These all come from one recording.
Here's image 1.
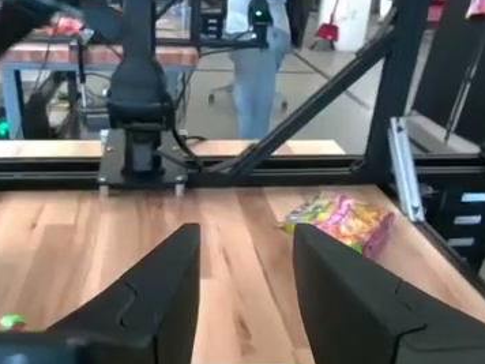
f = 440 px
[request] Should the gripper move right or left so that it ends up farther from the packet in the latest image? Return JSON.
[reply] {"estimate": "left"}
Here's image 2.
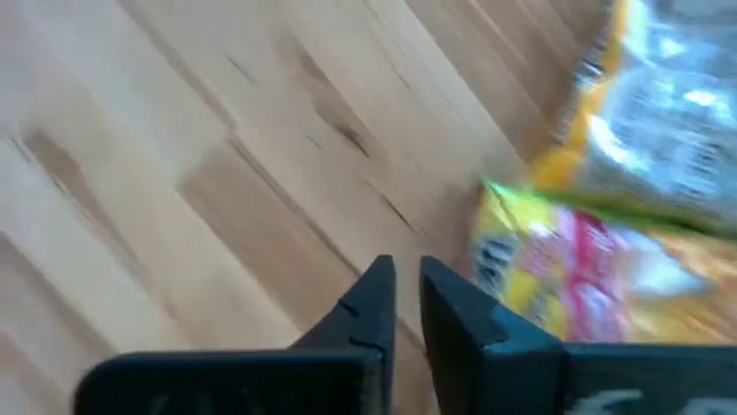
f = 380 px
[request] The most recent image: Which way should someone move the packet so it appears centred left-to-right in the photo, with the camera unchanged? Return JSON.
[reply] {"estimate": "left"}
